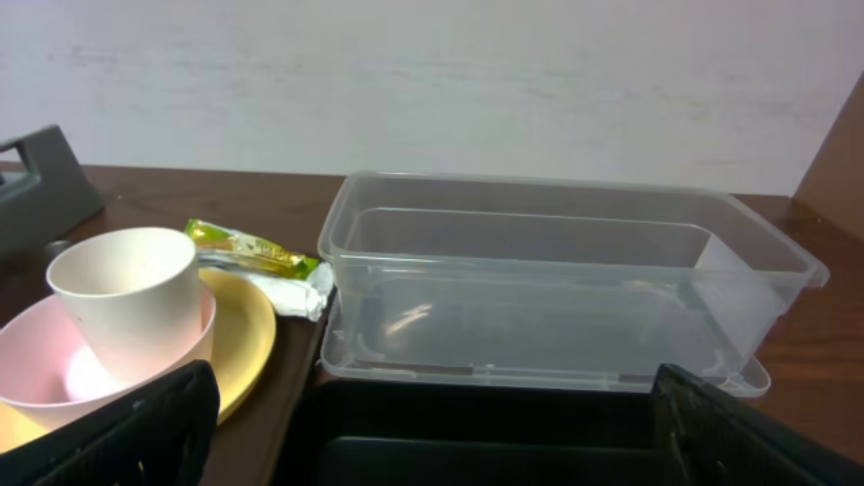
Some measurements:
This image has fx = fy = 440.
If the gripper moved a little to the right in this view, would it get closer to the white cup? Format: JSON
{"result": "no"}
If the gripper slid straight sideways into the white cup, which side of the white cup, as the camera sees it, would not take the hit, left or right? Format: JSON
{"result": "left"}
